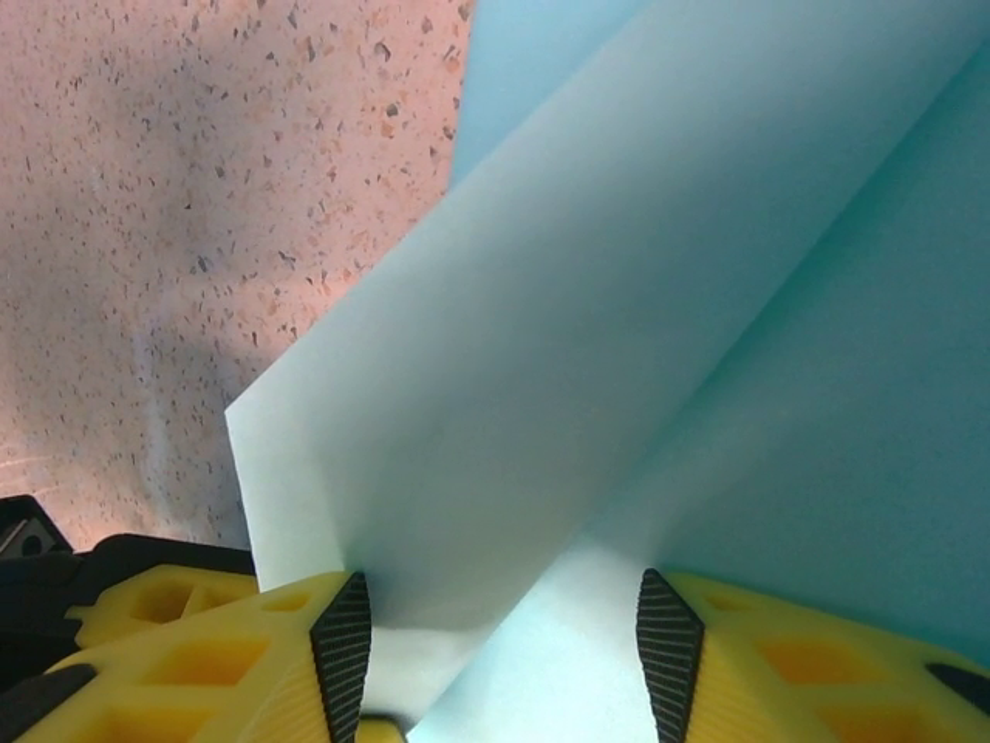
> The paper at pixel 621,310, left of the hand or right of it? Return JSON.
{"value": "right"}
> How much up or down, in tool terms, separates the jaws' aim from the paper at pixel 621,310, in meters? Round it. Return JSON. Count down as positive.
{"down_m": -0.05}
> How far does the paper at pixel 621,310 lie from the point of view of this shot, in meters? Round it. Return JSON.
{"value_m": 0.07}
